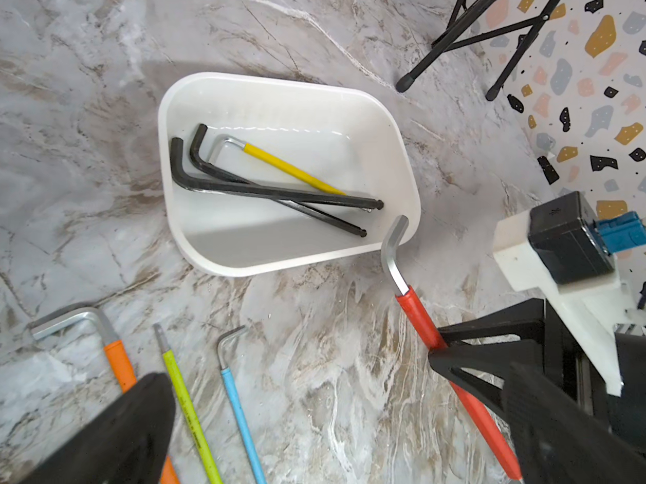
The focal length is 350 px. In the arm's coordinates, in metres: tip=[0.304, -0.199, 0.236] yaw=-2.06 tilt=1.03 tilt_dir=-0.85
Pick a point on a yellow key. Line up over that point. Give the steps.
Yellow key: at (289, 167)
Going straight down, the gripper lands at: (195, 379)
Error right in the picture ≈ 0.059 m
Error up in the picture ≈ 0.184 m
Picture right, in the arm's axes = (cos(yaw), sin(yaw)) = (cos(-2.06), sin(-2.06)) = (-0.470, -0.883)
Picture up, in the arm's axes = (-sin(yaw), cos(yaw)) = (0.883, -0.470)
Move = error right * picture right + error up * picture up = 0.059 * (-0.470, -0.883) + 0.184 * (0.883, -0.470) = (0.135, -0.139) m
Goal = tip + move = (0.304, -0.199) + (0.135, -0.139) = (0.439, -0.338) m
Length of the move = sqrt(0.135^2 + (-0.139)^2) = 0.194 m
Lined up before the move (within 0.02 m)? 0.194 >= 0.02, so no
